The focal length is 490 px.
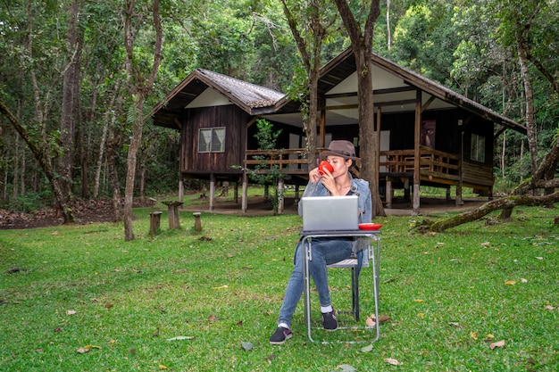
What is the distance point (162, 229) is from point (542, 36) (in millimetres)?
11566

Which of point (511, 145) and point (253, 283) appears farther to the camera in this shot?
point (511, 145)

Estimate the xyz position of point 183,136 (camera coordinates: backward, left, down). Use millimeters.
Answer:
(-20812, 4075, -2085)

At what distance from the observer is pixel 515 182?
2350cm

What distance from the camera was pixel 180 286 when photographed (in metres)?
6.40

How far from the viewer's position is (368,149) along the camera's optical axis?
12.4 metres

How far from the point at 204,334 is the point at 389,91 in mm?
13020

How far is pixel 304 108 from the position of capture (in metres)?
15.1

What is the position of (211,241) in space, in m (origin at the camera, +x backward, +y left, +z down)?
(-10.59, 1.48, 1.20)

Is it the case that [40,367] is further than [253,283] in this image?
No

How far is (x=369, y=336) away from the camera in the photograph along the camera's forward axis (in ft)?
13.3

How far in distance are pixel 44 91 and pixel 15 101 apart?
4.59 ft

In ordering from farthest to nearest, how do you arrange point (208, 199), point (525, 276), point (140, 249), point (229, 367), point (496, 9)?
point (208, 199) → point (496, 9) → point (140, 249) → point (525, 276) → point (229, 367)

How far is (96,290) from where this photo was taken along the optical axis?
6.39m

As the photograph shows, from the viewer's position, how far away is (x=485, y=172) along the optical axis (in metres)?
19.2

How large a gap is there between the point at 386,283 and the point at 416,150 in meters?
9.62

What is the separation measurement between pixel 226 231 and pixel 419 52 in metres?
19.5

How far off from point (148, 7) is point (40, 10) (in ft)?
22.9

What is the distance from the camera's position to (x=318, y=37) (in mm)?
12945

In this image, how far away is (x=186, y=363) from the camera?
11.8 feet

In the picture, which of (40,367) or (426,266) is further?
(426,266)

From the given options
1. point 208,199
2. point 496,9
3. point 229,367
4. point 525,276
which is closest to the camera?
point 229,367

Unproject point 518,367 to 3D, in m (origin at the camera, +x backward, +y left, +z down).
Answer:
(-3.25, -1.58, 1.21)
